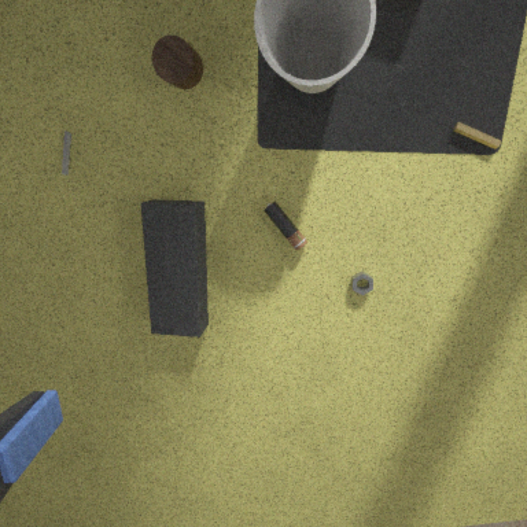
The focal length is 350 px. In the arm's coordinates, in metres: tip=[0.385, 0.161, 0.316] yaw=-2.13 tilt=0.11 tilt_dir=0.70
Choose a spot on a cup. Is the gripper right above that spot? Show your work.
Cup: pixel (313, 39)
Spot straight below the gripper: (309, 215)
Gap right in the picture ~ -0.002 m
Gap up in the picture ~ 0.148 m
Picture right, in the arm's axes = (cos(yaw), sin(yaw)) = (cos(-2.13), sin(-2.13)) = (-0.531, -0.848)
Picture up, in the arm's axes = (-sin(yaw), cos(yaw)) = (0.848, -0.531)
Move = gap right * picture right + gap up * picture up = -0.002 * (-0.531, -0.848) + 0.148 * (0.848, -0.531) = (0.127, -0.077) m
Goal = tip + move = (0.385, 0.161) + (0.127, -0.077) = (0.512, 0.084) m
Distance to move = sqrt(0.127**2 + (-0.077)**2) = 0.149 m
Lined up (within 0.02 m)? 0.149 >= 0.02, so no
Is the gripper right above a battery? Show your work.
Battery: pixel (286, 225)
Spot straight below the gripper: (309, 215)
Gap right in the picture ~ -0.022 m
Gap up in the picture ~ -0.008 m
Picture right, in the arm's axes = (cos(yaw), sin(yaw)) = (cos(-2.13), sin(-2.13)) = (-0.531, -0.848)
Picture up, in the arm's axes = (-sin(yaw), cos(yaw)) = (0.848, -0.531)
Move = gap right * picture right + gap up * picture up = -0.022 * (-0.531, -0.848) + (-0.008) * (0.848, -0.531) = (0.005, 0.023) m
Goal = tip + move = (0.385, 0.161) + (0.005, 0.023) = (0.390, 0.184) m
Distance to move = sqrt(0.005**2 + 0.023**2) = 0.024 m
Lined up (within 0.02 m)? 0.024 >= 0.02, so no
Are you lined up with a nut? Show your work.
Nut: pixel (362, 288)
Spot straight below the gripper: (309, 215)
Gap right in the picture ~ 0.054 m
Gap up in the picture ~ -0.071 m
Picture right, in the arm's axes = (cos(yaw), sin(yaw)) = (cos(-2.13), sin(-2.13)) = (-0.531, -0.848)
Picture up, in the arm's axes = (-sin(yaw), cos(yaw)) = (0.848, -0.531)
Move = gap right * picture right + gap up * picture up = 0.054 * (-0.531, -0.848) + (-0.071) * (0.848, -0.531) = (-0.089, -0.008) m
Goal = tip + move = (0.385, 0.161) + (-0.089, -0.008) = (0.296, 0.153) m
Distance to move = sqrt((-0.089)**2 + (-0.008)**2) = 0.089 m
Lined up (within 0.02 m)? 0.089 >= 0.02, so no
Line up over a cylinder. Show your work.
Cylinder: pixel (177, 62)
Spot straight below the gripper: (309, 215)
Gap right in the picture ~ -0.111 m
Gap up in the picture ~ 0.126 m
Picture right, in the arm's axes = (cos(yaw), sin(yaw)) = (cos(-2.13), sin(-2.13)) = (-0.531, -0.848)
Picture up, in the arm's axes = (-sin(yaw), cos(yaw)) = (0.848, -0.531)
Move = gap right * picture right + gap up * picture up = -0.111 * (-0.531, -0.848) + 0.126 * (0.848, -0.531) = (0.166, 0.027) m
Goal = tip + move = (0.385, 0.161) + (0.166, 0.027) = (0.551, 0.188) m
Distance to move = sqrt(0.166**2 + 0.027**2) = 0.168 m
Lined up already (within 0.02 m)? 0.168 >= 0.02, so no
